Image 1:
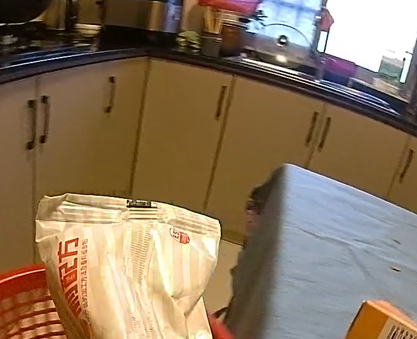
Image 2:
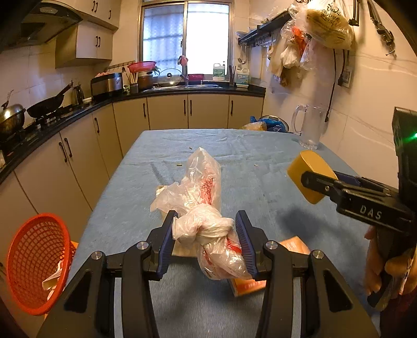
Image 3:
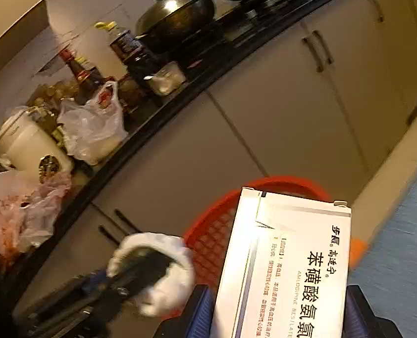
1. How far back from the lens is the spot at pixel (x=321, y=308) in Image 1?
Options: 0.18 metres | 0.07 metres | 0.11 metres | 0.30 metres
0.30 metres
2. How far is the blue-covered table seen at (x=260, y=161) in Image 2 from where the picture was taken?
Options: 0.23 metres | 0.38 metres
0.38 metres
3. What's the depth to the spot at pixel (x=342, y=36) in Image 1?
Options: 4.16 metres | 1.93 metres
1.93 metres
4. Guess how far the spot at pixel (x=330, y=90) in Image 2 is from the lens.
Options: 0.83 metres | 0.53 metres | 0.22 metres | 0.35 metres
0.53 metres
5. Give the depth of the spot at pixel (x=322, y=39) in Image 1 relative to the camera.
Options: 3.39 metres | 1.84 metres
1.84 metres
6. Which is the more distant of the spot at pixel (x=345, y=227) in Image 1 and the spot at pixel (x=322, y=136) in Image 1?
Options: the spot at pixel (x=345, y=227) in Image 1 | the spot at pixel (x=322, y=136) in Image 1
the spot at pixel (x=322, y=136) in Image 1
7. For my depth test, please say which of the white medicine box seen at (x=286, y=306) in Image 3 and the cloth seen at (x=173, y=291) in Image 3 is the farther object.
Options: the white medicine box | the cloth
the cloth
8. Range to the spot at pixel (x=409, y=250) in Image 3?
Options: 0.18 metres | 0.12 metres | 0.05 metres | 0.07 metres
0.18 metres
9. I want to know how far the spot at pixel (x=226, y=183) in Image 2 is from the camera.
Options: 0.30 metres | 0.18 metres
0.30 metres
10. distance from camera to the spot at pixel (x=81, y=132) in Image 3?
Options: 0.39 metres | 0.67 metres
0.67 metres
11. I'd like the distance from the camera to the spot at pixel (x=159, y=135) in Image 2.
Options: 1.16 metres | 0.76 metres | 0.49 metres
0.49 metres
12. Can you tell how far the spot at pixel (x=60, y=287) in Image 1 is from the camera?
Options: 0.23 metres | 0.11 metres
0.11 metres
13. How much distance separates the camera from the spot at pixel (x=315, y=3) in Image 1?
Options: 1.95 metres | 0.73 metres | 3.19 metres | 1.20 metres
1.95 metres
